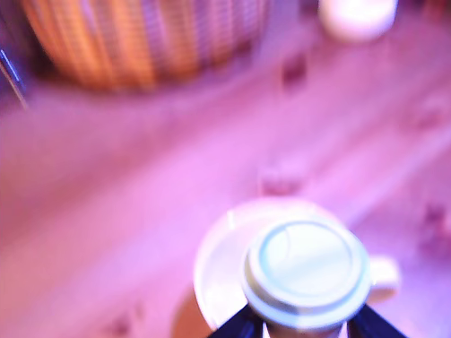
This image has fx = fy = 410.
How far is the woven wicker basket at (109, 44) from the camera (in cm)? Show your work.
Real size ≈ 17.8 cm
Opposite edges: (41, 44), (253, 44)
Apparent size = 253 - 41 = 212 px
Depth = focal length * real size / apparent size = 410 * 17.8 / 212 = 34.4 cm
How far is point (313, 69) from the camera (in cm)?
39.9
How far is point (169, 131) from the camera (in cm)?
34.7
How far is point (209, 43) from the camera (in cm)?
34.5
